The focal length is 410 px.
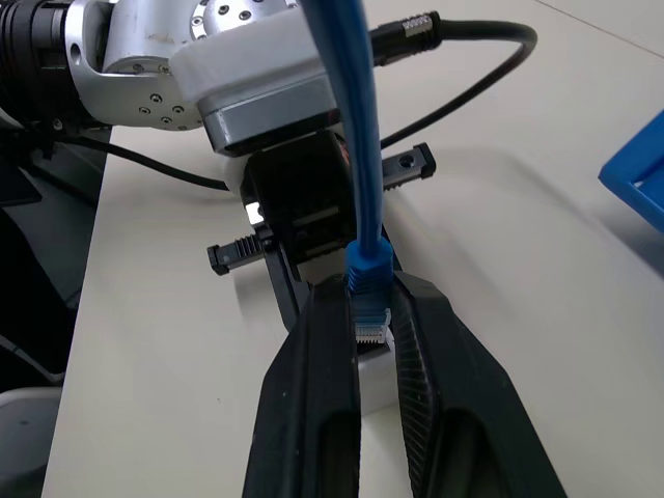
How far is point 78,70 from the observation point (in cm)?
17.4

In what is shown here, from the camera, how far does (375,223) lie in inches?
3.09

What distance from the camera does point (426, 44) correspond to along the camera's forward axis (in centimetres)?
13.0

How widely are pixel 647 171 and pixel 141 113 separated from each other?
0.724 feet

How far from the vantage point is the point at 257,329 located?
193 mm

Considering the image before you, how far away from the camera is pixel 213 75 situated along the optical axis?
102 millimetres

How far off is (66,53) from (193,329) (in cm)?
13.5

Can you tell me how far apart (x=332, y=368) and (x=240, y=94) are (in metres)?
0.075

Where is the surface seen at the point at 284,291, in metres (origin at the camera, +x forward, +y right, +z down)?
(0.134, -0.014, 0.014)

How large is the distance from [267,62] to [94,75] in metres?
0.114

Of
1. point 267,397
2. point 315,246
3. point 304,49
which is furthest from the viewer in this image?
point 315,246

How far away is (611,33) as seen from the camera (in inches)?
11.52

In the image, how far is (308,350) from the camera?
68mm

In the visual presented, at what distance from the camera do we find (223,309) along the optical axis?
20.4 cm

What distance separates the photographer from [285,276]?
0.136m

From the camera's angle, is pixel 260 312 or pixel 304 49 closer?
pixel 304 49

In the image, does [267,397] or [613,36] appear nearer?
[267,397]

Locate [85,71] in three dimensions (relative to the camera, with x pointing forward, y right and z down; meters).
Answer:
(0.173, -0.104, -0.077)

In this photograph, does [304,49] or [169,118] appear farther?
[169,118]

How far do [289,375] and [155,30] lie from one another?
6.11 inches

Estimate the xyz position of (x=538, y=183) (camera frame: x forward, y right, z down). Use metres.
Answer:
(0.216, 0.113, -0.035)

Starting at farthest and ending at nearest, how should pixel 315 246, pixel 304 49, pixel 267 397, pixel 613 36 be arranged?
pixel 613 36, pixel 315 246, pixel 304 49, pixel 267 397

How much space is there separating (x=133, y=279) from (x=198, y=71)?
15.9cm
